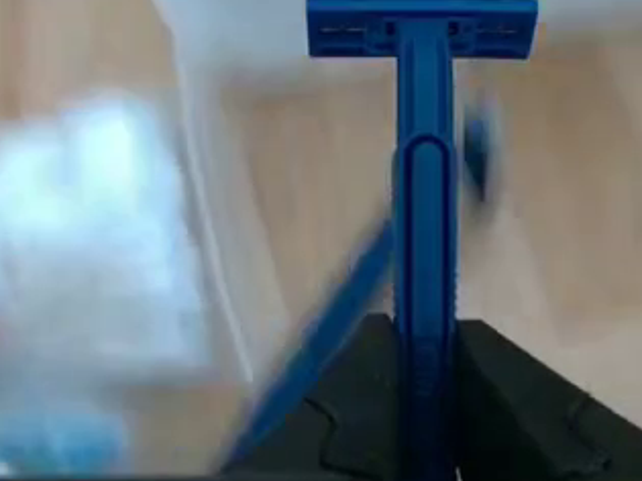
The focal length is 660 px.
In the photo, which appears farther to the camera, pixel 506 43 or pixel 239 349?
pixel 239 349

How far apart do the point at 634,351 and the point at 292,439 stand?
0.439 feet

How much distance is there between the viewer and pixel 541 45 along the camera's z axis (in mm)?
215

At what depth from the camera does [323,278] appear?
184 millimetres

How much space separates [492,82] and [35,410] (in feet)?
0.526

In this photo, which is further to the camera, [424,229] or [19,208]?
[19,208]

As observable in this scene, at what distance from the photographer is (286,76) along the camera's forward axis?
8.45 inches

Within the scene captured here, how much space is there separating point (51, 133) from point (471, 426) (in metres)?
0.173

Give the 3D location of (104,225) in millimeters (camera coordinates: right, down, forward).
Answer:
(-60, -4, 185)

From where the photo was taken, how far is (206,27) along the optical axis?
0.713 ft

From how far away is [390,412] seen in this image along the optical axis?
0.071 meters

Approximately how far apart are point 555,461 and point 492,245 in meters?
0.129

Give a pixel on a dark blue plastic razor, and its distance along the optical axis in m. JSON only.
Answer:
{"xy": [416, 184], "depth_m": 0.101}

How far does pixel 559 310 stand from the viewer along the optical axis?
0.571 feet

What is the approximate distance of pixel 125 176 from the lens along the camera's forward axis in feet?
0.640

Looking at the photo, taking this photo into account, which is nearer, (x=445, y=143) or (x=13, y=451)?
(x=445, y=143)

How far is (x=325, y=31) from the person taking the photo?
11.7cm

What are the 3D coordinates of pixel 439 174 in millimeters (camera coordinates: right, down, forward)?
(19, -10, 102)
